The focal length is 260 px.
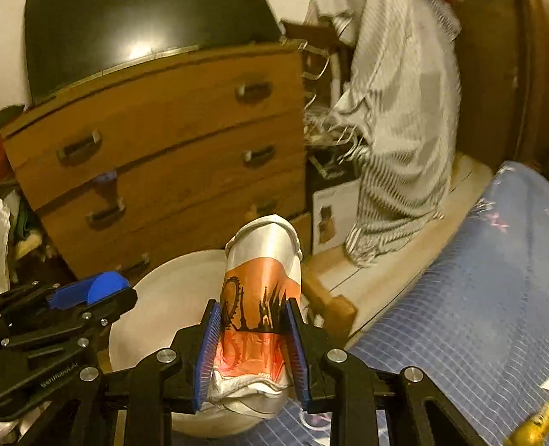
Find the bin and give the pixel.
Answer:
[167, 286]

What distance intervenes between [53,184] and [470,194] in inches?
83.40

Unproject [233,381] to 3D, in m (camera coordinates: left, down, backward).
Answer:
(0.015, 0.060, -0.086)

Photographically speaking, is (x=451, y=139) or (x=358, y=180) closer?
(x=358, y=180)

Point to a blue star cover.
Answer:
(485, 311)

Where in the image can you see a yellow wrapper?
[536, 426]

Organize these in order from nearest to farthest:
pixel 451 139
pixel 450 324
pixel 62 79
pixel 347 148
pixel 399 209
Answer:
pixel 450 324 < pixel 62 79 < pixel 347 148 < pixel 399 209 < pixel 451 139

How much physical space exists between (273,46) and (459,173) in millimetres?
1831

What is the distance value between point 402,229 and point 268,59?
36.50 inches

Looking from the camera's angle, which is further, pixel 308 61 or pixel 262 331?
pixel 308 61

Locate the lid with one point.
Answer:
(104, 286)

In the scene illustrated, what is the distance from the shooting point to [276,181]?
0.785 metres

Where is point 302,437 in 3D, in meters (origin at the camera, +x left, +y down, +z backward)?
(-0.033, 0.209, -0.192)

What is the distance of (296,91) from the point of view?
657 mm

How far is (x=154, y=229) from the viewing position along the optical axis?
0.624 metres

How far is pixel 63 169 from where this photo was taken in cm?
41.2

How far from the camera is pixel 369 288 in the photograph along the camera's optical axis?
924 millimetres

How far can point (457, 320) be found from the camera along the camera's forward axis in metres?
0.287

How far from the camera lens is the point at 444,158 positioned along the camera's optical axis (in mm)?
1188

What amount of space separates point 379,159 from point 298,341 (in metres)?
0.952

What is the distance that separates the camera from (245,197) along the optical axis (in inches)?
29.34
